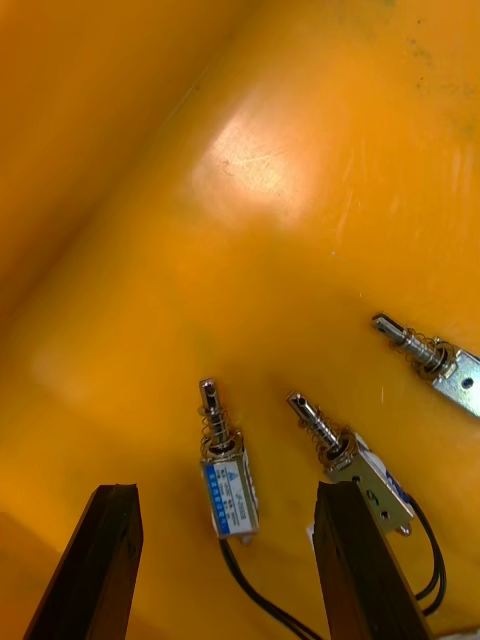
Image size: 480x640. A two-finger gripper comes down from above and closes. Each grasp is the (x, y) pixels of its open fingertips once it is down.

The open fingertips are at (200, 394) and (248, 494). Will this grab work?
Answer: No

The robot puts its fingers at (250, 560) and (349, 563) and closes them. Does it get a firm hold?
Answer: No

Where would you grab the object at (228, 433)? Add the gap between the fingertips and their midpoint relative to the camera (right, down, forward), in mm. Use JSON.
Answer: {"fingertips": [[173, 458], [280, 443]], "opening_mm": 37, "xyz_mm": [-2, 47, 131]}

